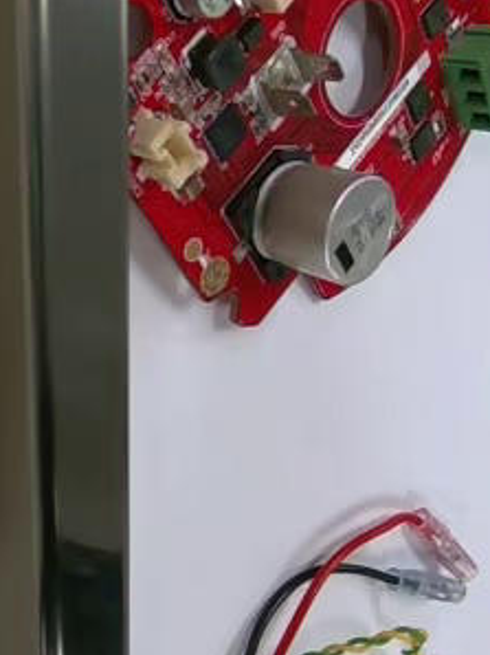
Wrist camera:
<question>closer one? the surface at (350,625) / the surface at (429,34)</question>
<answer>the surface at (429,34)</answer>
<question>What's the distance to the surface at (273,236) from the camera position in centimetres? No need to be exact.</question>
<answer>14 centimeters</answer>
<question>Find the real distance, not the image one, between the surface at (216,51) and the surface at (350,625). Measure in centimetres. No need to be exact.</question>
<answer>13 centimeters</answer>
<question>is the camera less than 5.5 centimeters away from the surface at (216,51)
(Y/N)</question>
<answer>N</answer>
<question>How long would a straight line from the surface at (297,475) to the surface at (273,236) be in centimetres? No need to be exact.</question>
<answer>5 centimeters</answer>
